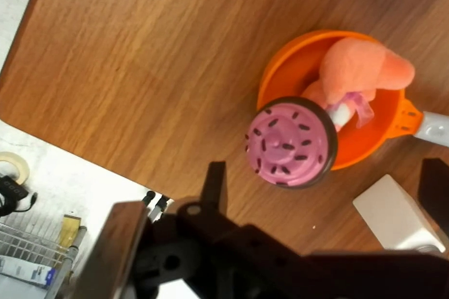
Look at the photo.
Q1. I'd like to know the width of the magenta plush toy @ [285, 142]. Report lengths in cm.
A1. The estimated width of the magenta plush toy @ [285, 142] is 4.6 cm.

Q2. Depth reading at the salmon plush toy @ [354, 69], in cm?
A2. Judging by eye, the salmon plush toy @ [354, 69] is 18.1 cm from the camera.

Q3. How much distance separates the camera from the magenta plush toy @ [285, 142], in cm?
A3. Seen from the camera, the magenta plush toy @ [285, 142] lies at a depth of 17.4 cm.

